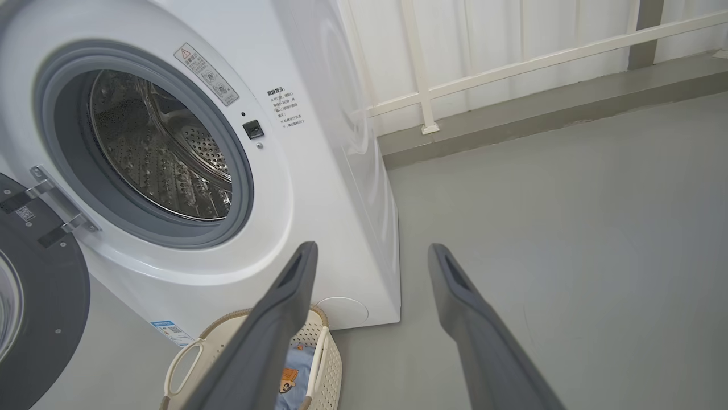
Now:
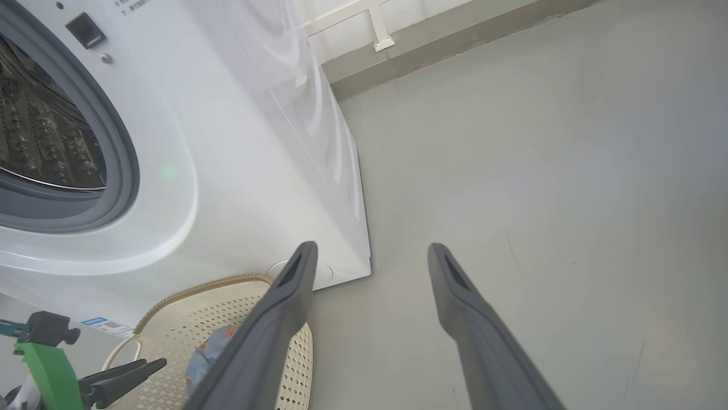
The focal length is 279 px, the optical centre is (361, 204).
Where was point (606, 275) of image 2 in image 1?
[609, 352]
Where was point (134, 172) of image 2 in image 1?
[248, 213]
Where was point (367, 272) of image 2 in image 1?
[397, 319]
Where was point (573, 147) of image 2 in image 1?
[589, 237]
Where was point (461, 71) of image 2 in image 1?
[496, 158]
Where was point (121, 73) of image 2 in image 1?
[265, 154]
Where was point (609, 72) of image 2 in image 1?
[629, 174]
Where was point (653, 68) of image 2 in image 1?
[670, 175]
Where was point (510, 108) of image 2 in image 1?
[536, 195]
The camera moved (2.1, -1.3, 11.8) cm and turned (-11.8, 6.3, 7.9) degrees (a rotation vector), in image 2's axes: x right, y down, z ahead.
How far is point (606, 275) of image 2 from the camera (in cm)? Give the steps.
Match in image 1: (609, 352)
Lens distortion: too large to triangulate
Depth ≈ 36.9 cm
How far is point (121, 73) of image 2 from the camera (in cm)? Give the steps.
Match in image 1: (265, 154)
Lens distortion: too large to triangulate
Depth ≈ 22.3 cm
